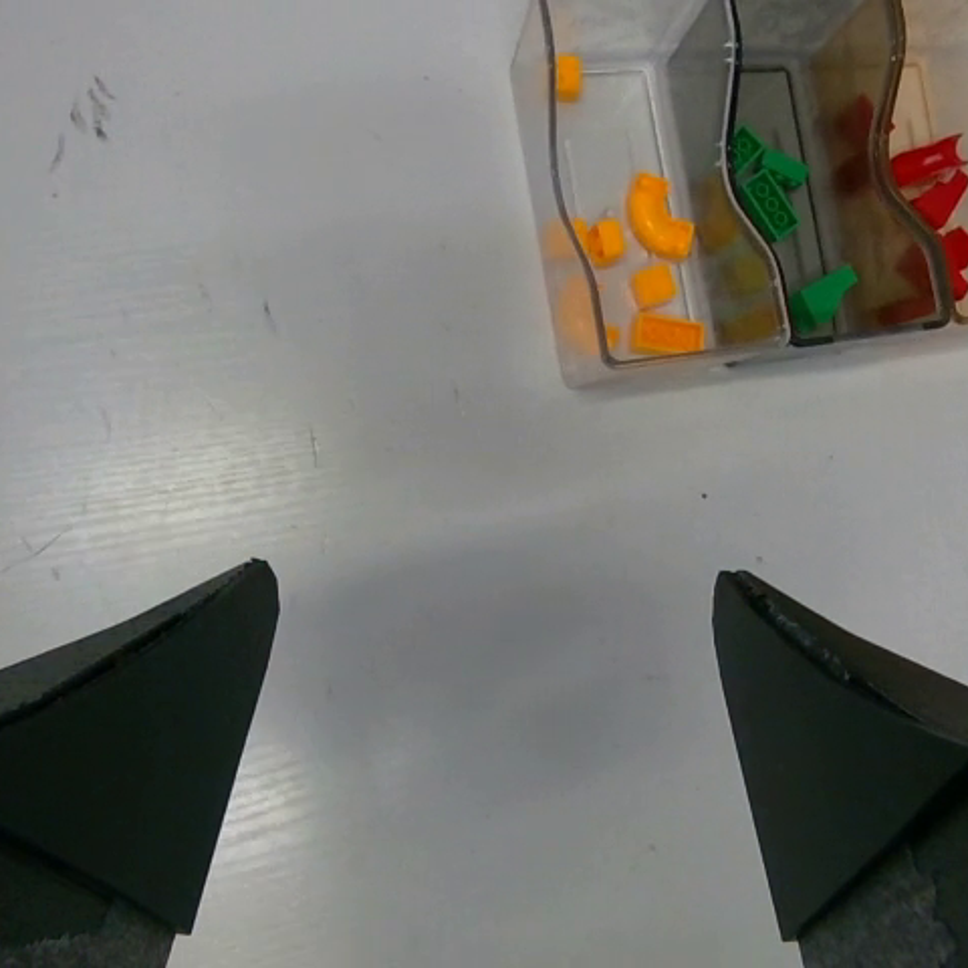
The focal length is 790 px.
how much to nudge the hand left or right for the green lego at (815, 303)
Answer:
5.6 in to the right
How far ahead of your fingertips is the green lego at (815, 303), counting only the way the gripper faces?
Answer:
~8.9 in
